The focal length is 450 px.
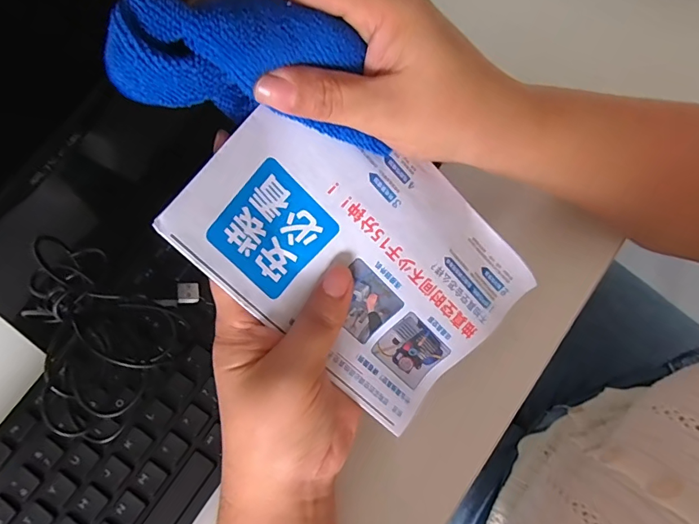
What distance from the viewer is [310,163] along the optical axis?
0.677 ft

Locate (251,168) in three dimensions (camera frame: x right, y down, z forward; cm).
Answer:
(-4.2, -4.0, 19.3)

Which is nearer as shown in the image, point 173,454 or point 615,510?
point 615,510

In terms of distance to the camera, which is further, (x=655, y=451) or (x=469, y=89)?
(x=655, y=451)

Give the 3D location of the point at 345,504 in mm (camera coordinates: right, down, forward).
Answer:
(-2, 146, 270)

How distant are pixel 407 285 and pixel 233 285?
0.289ft

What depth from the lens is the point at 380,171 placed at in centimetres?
21.8

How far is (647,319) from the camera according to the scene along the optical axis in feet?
1.53

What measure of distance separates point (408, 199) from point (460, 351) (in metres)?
0.09

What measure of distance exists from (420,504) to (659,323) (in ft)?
1.11

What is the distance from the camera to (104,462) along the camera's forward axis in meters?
0.26

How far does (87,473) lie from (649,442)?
0.31 m

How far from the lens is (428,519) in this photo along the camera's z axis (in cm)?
28.8

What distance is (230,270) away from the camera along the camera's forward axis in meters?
0.19

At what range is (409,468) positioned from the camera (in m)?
0.29

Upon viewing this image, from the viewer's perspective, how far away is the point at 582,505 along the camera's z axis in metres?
0.23

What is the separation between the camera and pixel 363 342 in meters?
0.23

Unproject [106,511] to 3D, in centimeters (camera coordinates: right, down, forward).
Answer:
(-13.7, 14.1, 25.3)

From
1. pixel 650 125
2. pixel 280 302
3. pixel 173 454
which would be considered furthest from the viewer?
pixel 173 454

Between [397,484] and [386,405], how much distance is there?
8.3cm

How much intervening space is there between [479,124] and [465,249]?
70mm

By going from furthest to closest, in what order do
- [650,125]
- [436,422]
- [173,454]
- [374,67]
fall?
[436,422], [173,454], [650,125], [374,67]

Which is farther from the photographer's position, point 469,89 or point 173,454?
point 173,454
